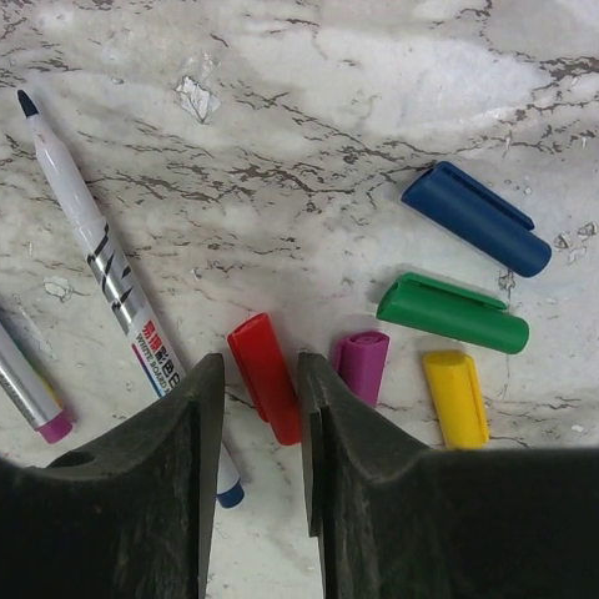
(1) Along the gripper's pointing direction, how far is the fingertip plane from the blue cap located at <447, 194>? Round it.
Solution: Looks like 2 cm.
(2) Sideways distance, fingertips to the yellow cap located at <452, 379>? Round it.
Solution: Best guess: 6 cm right.
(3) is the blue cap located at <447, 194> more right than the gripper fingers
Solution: yes
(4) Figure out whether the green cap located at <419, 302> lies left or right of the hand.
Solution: Right, no doubt.
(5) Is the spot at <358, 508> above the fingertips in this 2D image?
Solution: No.
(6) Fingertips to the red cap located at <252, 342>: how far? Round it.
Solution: The fingertips are 1 cm from the red cap located at <252, 342>.
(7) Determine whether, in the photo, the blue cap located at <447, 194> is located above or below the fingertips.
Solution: In the photo, the blue cap located at <447, 194> is above the fingertips.
